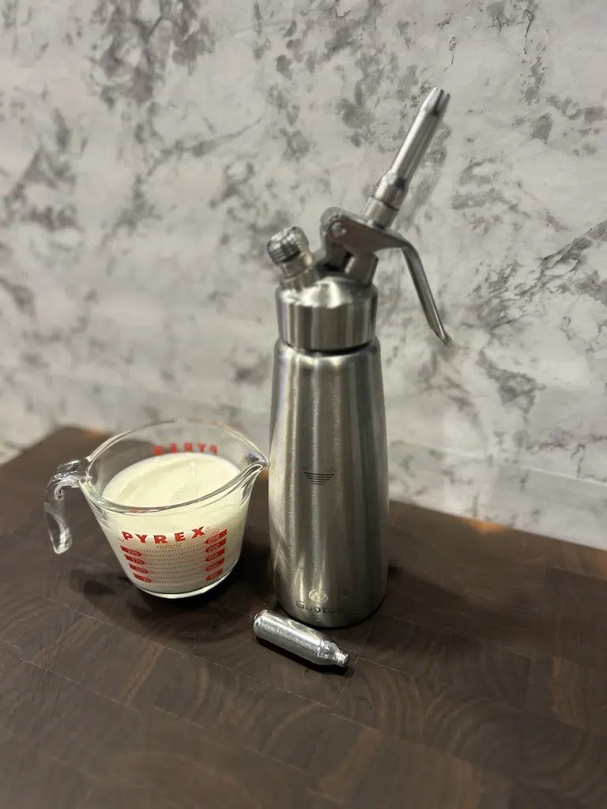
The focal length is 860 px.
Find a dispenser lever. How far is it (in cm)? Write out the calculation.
Pixel: (374, 242)
Edges: (329, 209), (450, 337)
Size in the image = √((450 - 329)² + (337 - 209)²) = 176 px
Physical size ≈ 10.1 cm
Distance = focal length · physical size / size in the image = 860 · 10.1 / 176 = 49.4 cm
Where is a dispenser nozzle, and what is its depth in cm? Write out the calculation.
Pixel: (406, 160)
Edges: (374, 223), (442, 91)
Size in the image = √((442 - 374)² + (223 - 91)²) = 148 px
Physical size ≈ 8.5 cm
Distance = focal length · physical size / size in the image = 860 · 8.5 / 148 = 49.4 cm
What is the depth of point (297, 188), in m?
0.675
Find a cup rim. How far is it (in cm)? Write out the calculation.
Pixel: (156, 509)
Edges: (79, 481), (264, 456)
Size in the image = √((264 - 79)² + (481 - 456)²) = 187 px
Physical size ≈ 13.0 cm
Distance = focal length · physical size / size in the image = 860 · 13.0 / 187 = 59.8 cm
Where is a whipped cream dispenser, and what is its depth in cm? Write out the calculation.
Pixel: (337, 400)
Edges: (312, 622), (430, 92)
Size in the image = √((430 - 312)² + (622 - 92)²) = 543 px
Physical size ≈ 33.4 cm
Distance = focal length · physical size / size in the image = 860 · 33.4 / 543 = 52.9 cm
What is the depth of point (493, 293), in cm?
65.1
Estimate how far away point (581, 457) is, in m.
0.682
